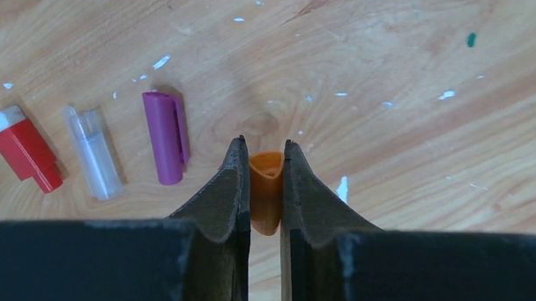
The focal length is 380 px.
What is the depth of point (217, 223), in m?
0.074
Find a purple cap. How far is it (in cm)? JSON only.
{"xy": [163, 109], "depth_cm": 15.9}
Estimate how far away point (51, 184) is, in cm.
17.1
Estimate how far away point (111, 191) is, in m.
0.171
